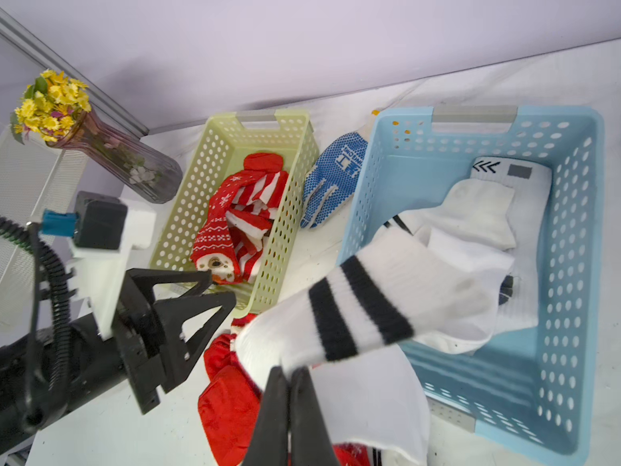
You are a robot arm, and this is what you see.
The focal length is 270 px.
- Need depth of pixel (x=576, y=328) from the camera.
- 9.7 in
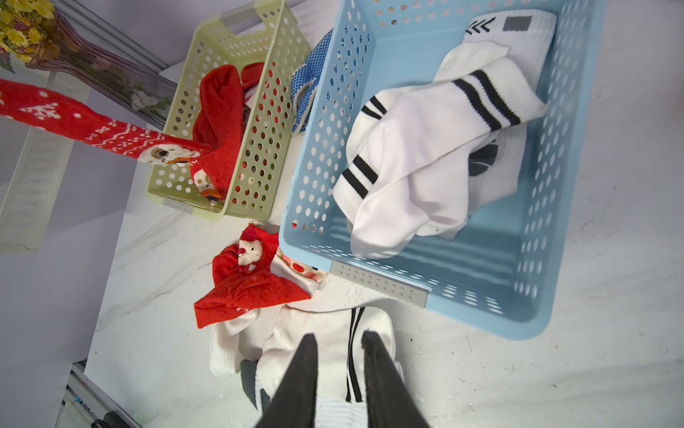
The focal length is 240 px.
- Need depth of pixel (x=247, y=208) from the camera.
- 12.6 in
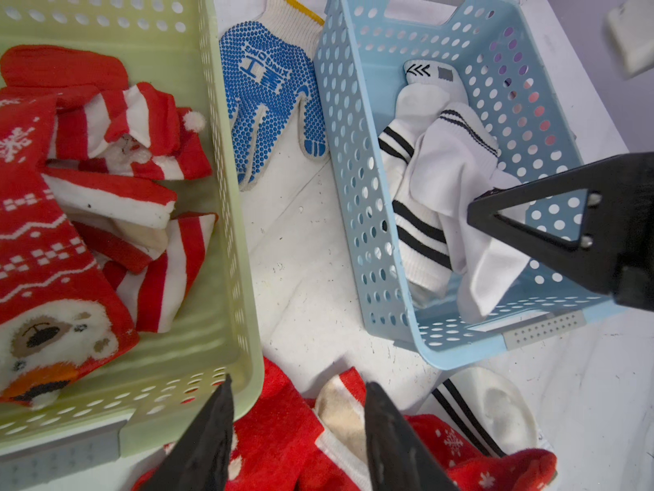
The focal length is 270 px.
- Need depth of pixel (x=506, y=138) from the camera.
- 12.5 in
